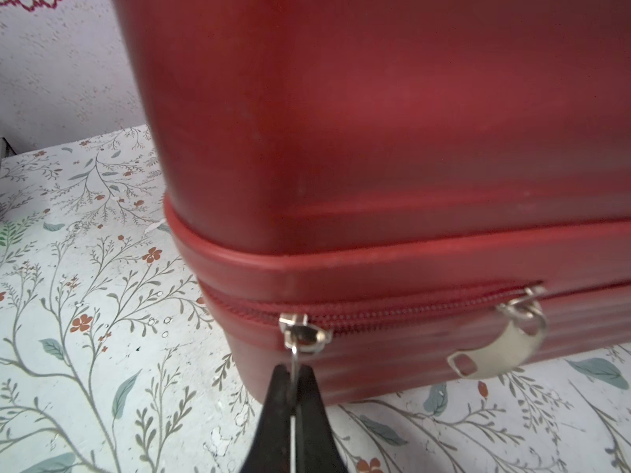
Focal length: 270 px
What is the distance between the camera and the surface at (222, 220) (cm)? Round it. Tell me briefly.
From the viewpoint of this photo, the surface at (222, 220) is 6 cm away.
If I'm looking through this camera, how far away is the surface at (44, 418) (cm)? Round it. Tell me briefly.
From where the picture was taken, the surface at (44, 418) is about 16 cm away.
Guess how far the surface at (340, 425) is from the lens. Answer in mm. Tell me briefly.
The estimated depth of the surface at (340, 425) from the camera is 170 mm.
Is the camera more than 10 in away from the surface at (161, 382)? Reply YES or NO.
NO
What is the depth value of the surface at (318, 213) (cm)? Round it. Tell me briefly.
Relative to the camera, the surface at (318, 213) sits at a depth of 6 cm.
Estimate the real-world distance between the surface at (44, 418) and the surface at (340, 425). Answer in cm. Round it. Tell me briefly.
distance from the surface at (44, 418) to the surface at (340, 425) is roughly 19 cm
